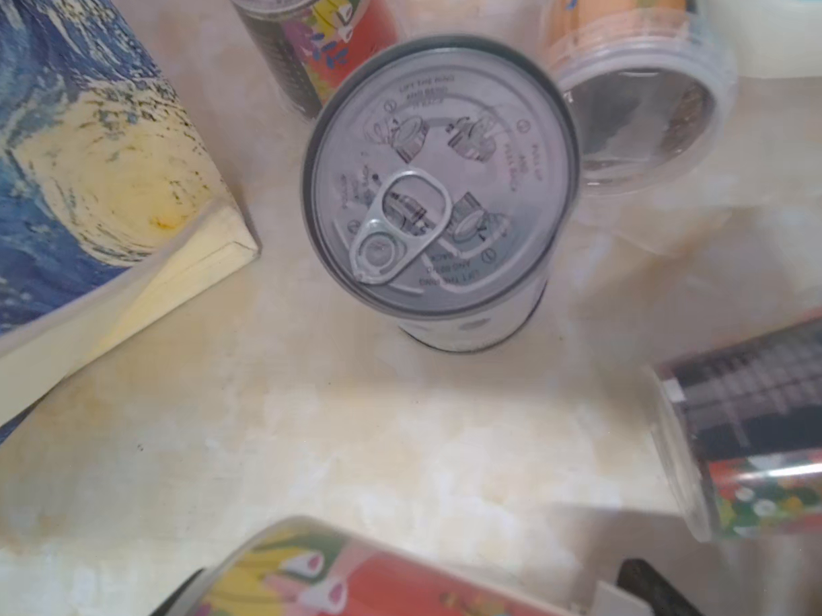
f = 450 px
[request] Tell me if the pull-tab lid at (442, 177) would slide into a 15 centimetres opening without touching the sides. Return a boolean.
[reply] True
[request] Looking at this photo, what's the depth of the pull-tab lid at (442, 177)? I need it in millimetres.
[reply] 122
